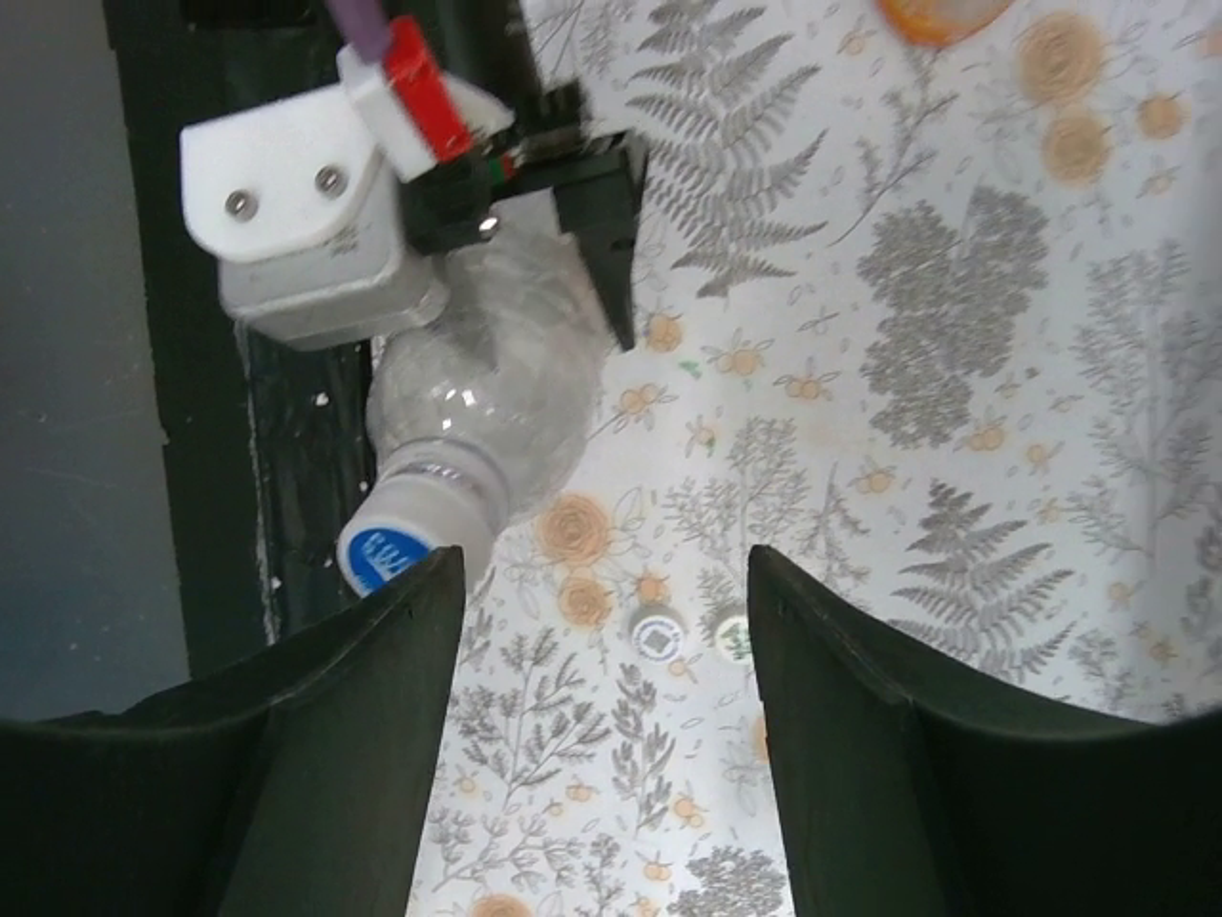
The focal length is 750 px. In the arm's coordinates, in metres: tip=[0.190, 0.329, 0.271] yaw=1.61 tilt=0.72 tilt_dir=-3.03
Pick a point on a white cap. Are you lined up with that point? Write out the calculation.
White cap: pixel (413, 514)
Where the gripper would land if it went straight down: (638, 430)
Offset right in the image ≈ -0.041 m
Offset up in the image ≈ 0.009 m, after correcting for the viewing angle (in raw pixels, the point is below the landing spot)
Image right, in the arm's axes = (cos(yaw), sin(yaw)) = (cos(1.61), sin(1.61)) = (-0.039, 0.999)
Image up, in the arm's axes = (-sin(yaw), cos(yaw)) = (-0.999, -0.039)
Move = offset right × image right + offset up × image up = -0.041 × (-0.039, 0.999) + 0.009 × (-0.999, -0.039) = (-0.007, -0.041) m
Target = tip + move = (0.190, 0.329) + (-0.007, -0.041) = (0.183, 0.288) m
Distance to move = √((-0.007)² + (-0.041)²) = 0.042 m
Lined up (within 0.02 m)? 0.042 ≥ 0.02, so no
